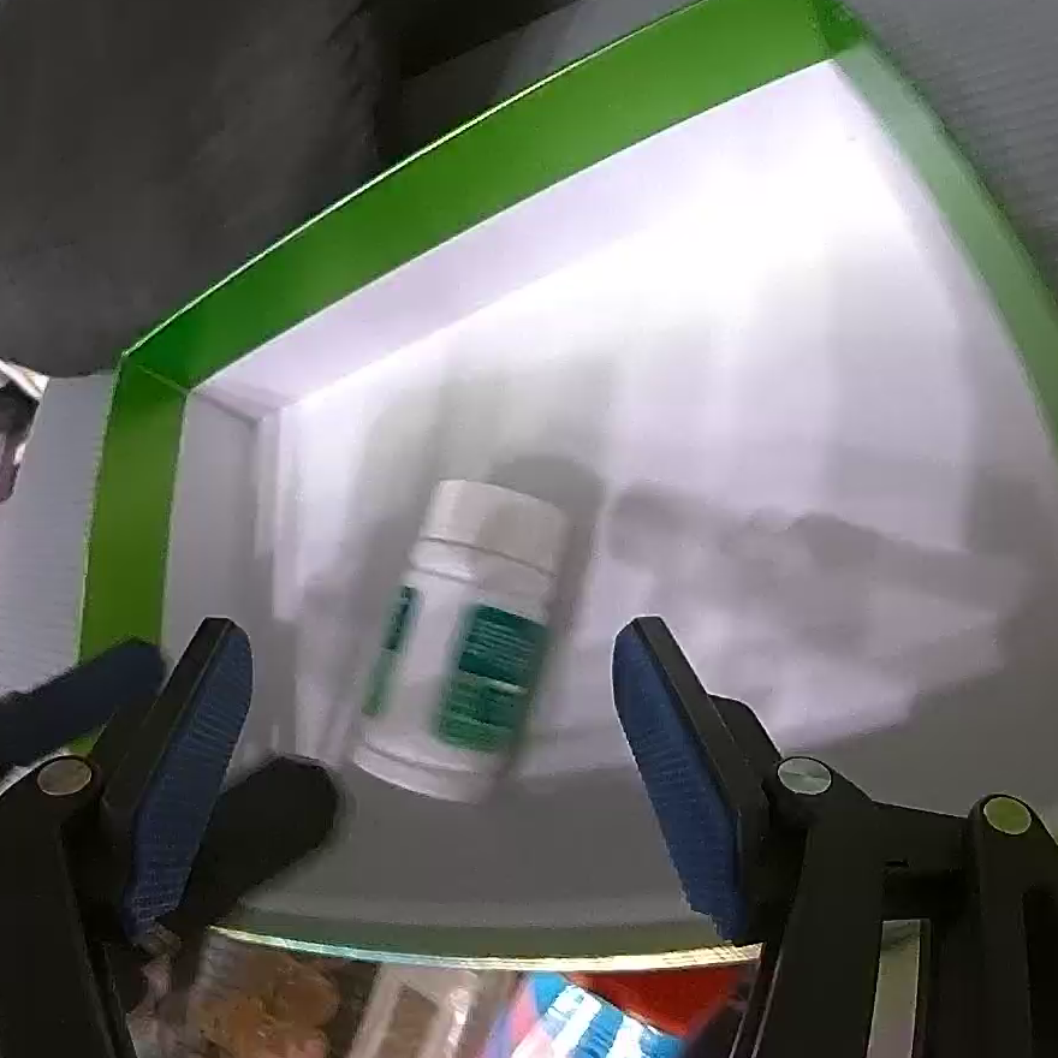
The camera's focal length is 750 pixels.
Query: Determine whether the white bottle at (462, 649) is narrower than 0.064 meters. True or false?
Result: true
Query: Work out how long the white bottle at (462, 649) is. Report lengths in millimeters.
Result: roughly 76 millimeters
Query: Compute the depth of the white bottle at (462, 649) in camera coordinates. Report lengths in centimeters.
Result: roughly 16.8 centimeters
